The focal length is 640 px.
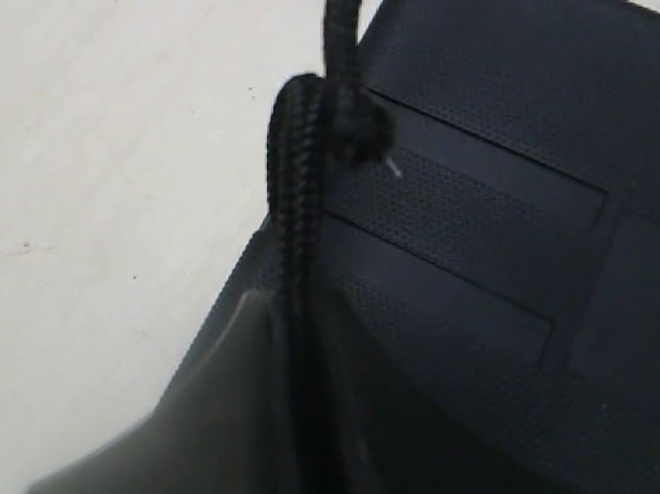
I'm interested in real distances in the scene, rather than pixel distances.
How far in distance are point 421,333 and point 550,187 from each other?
5.3 centimetres

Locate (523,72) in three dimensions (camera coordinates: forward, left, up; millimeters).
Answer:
(183, -55, 50)

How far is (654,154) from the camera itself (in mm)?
176

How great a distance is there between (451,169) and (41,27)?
0.198 meters

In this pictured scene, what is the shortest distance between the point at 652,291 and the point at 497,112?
6.1 cm

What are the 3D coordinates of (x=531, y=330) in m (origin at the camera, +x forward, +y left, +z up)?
(0.166, -0.050, -0.021)

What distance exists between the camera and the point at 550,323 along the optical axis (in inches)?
6.54

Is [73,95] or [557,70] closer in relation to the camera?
[557,70]

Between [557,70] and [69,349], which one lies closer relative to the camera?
[557,70]

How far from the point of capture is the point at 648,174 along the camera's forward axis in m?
0.175

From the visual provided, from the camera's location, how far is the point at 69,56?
26.5 centimetres

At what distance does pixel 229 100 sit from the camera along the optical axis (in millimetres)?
257

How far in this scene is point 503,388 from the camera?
16.3 centimetres

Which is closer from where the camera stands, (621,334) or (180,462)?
(180,462)

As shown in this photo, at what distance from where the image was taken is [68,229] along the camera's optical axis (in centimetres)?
24.5

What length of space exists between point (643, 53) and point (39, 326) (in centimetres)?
21.9

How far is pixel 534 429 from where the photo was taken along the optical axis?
16.0 cm

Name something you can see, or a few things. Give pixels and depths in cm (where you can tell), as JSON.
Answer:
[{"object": "case", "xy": [516, 176], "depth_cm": 17.6}, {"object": "cord", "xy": [307, 176]}]
